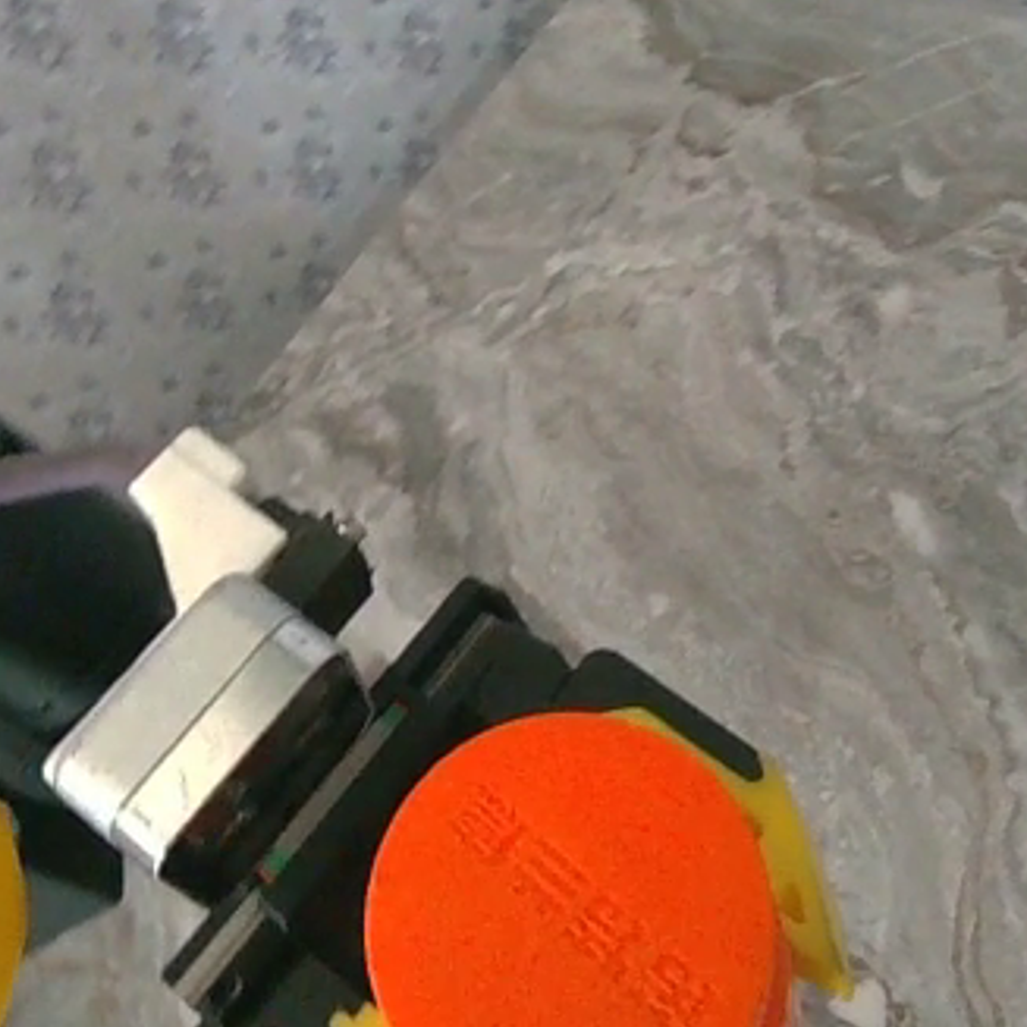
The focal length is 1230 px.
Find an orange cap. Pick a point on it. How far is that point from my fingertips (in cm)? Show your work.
Where the fingertips would meet: pixel (533, 845), depth ≈ 9.3 cm
Orange cap: pixel (582, 975), depth ≈ 14.2 cm
Ahead = object depth − fingertip depth = 14.2 − 9.3 = 4.9 cm
Right of the fingertips ≈ 0.6 cm
Down from the fingertips ≈ 3.3 cm
Total distance = √(ahead² + right² + down²) = √(4.9² + 0.6² + 3.3²) = 5.9 cm
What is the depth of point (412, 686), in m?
0.250
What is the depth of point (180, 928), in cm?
58.3
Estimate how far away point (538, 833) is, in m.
0.152
